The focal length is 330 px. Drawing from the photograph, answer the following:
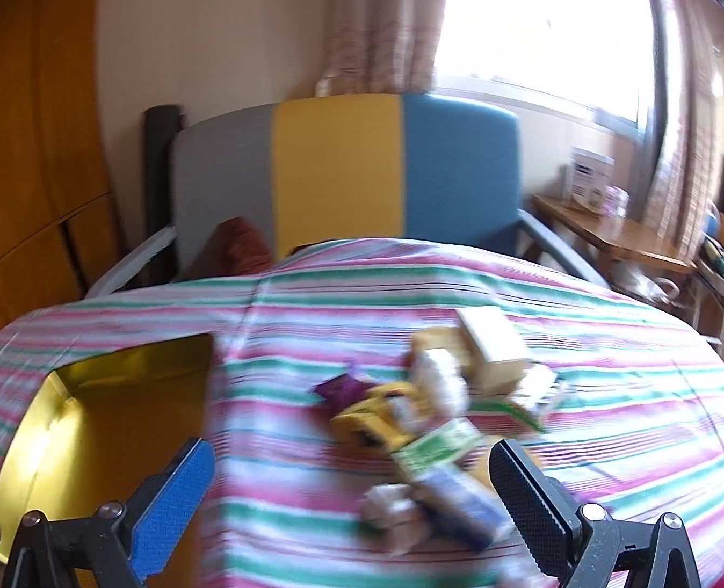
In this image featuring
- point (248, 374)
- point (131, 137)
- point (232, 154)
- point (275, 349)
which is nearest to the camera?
point (248, 374)

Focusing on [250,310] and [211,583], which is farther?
[250,310]

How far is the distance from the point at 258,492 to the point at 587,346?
456mm

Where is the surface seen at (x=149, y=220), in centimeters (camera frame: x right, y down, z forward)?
(-78.6, -30.6, 103.7)

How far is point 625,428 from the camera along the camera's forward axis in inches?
10.48

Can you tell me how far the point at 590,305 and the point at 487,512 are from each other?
46.3 centimetres

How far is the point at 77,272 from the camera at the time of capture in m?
0.955

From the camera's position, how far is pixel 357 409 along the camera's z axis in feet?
0.886

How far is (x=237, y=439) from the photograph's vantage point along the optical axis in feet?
0.888

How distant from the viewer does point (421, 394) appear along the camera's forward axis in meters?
0.279

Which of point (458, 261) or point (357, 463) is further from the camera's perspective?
point (458, 261)

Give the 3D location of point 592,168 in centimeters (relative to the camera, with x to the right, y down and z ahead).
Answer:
(80.4, -47.6, 89.7)

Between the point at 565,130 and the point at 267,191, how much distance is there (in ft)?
3.910

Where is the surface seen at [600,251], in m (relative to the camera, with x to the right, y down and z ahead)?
(0.683, -0.151, 0.769)

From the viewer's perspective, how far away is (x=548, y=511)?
0.197 feet

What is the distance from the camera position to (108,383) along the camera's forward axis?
1.061 ft

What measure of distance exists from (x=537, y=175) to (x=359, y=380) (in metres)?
1.261

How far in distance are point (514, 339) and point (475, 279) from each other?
0.160 m

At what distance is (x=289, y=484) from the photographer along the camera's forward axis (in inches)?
9.24

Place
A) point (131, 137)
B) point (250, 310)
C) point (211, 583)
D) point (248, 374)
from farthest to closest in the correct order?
point (131, 137) > point (250, 310) > point (248, 374) > point (211, 583)

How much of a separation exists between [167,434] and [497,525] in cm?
31.2

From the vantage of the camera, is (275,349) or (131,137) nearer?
(275,349)

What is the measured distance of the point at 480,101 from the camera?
1071 millimetres
